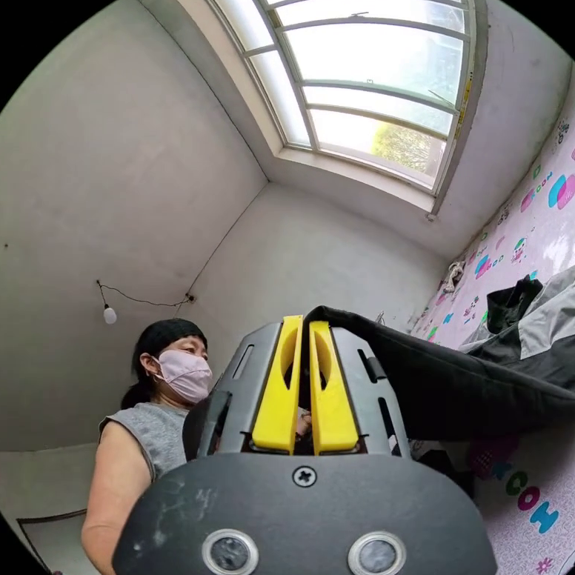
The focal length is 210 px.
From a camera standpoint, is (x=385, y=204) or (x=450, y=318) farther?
(x=385, y=204)

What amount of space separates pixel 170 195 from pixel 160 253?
0.712 meters

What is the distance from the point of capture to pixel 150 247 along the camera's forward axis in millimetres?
2243

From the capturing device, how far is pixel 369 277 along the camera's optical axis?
2553mm

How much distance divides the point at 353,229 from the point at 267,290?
4.752ft

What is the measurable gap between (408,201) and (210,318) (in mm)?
3034

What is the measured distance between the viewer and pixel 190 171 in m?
2.209

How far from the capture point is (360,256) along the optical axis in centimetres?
264.4

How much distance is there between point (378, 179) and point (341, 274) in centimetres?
129.3

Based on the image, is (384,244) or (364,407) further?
(384,244)

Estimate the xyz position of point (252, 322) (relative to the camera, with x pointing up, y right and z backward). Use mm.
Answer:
(-466, -480, -2772)

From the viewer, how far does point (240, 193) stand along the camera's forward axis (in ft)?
10.008

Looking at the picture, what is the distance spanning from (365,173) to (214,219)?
6.996ft

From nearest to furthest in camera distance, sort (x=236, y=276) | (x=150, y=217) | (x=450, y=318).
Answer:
(x=450, y=318)
(x=150, y=217)
(x=236, y=276)

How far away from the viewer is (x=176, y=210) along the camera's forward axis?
2.326 meters

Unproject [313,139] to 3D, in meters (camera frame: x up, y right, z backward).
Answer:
(1.965, 0.301, -2.404)

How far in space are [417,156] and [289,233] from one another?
1.951 metres

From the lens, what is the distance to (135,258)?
6.919 feet

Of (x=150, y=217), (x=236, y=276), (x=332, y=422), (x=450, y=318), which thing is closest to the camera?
(x=332, y=422)

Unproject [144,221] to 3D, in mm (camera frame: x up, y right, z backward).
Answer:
(784, -1620, -2037)

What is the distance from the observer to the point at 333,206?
2.920 meters

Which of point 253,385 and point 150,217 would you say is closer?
point 253,385

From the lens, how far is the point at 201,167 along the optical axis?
2315 millimetres
